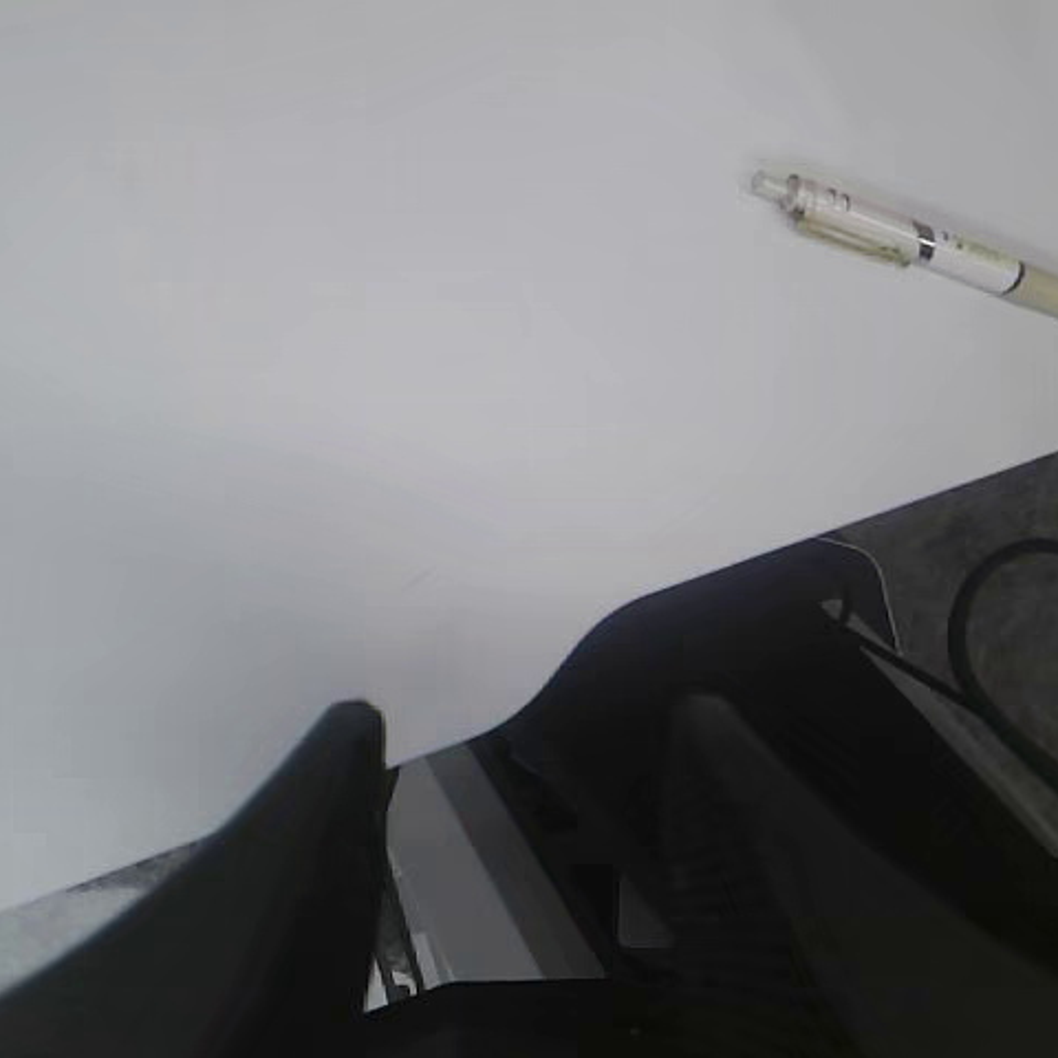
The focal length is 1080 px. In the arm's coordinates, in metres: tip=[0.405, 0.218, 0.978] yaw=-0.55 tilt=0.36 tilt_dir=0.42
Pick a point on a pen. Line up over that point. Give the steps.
Pen: pixel (937, 250)
Going straight down, the gripper lands at: (374, 550)
Error right in the image ≈ 0.182 m
Error up in the image ≈ 0.094 m
Image right, in the arm's axes = (cos(yaw), sin(yaw)) = (cos(-0.55), sin(-0.55)) = (0.853, -0.523)
Image up, in the arm's axes = (-sin(yaw), cos(yaw)) = (0.523, 0.853)
Move = error right × image right + error up × image up = 0.182 × (0.853, -0.523) + 0.094 × (0.523, 0.853) = (0.204, -0.015) m
Goal = tip + move = (0.405, 0.218) + (0.204, -0.015) = (0.609, 0.203) m
Length of the move = √(0.204² + (-0.015)²) = 0.205 m
Already lined up (within 0.02 m)? 0.205 ≥ 0.02, so no
